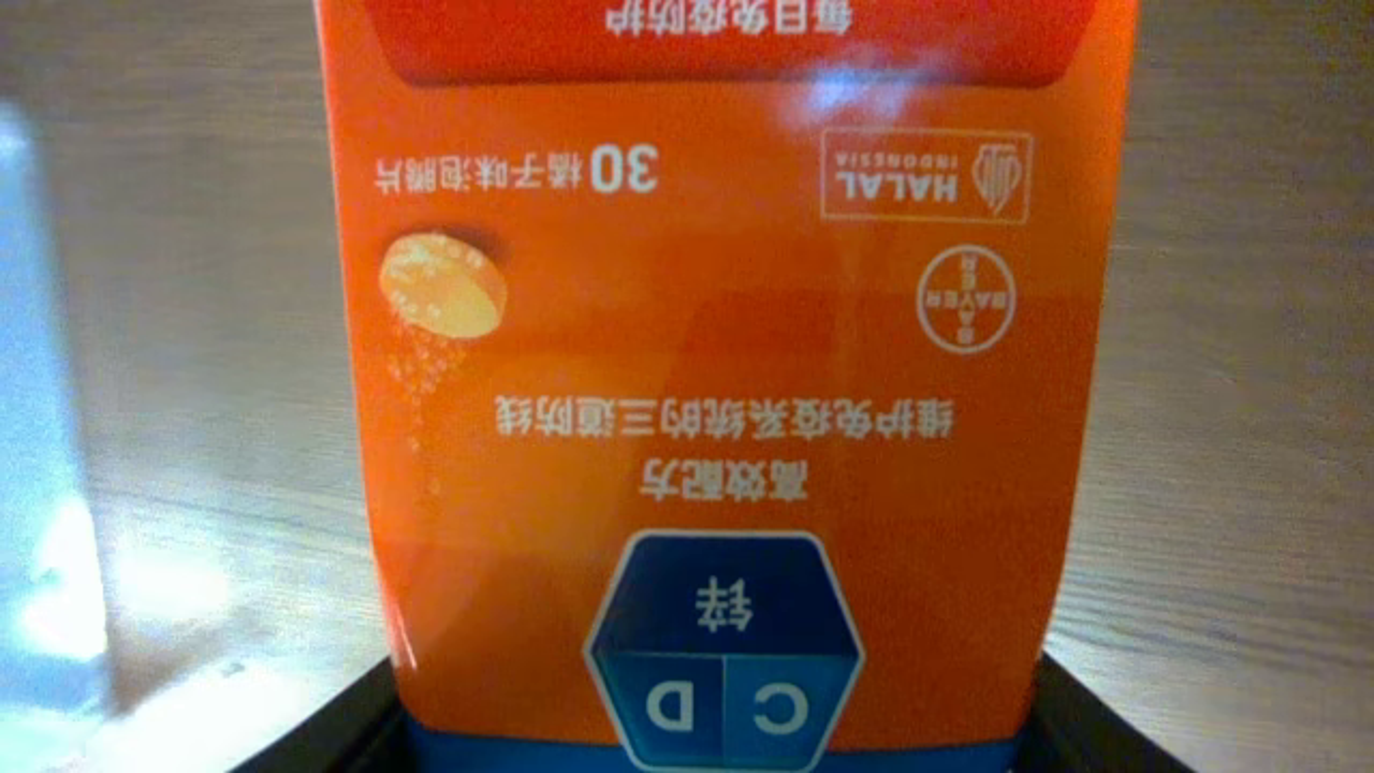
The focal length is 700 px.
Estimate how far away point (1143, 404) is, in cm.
24.1
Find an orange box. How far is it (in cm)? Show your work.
Location: (726, 215)
Endpoints: (357, 386), (1087, 386)
Size in pixels = 1087 - 357 = 730 px
Physical size ≈ 6.3 cm
Depth = focal length * physical size / size in pixels = 700 * 6.3 / 730 = 6.0 cm
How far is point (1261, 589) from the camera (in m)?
0.245
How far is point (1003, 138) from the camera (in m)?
0.056
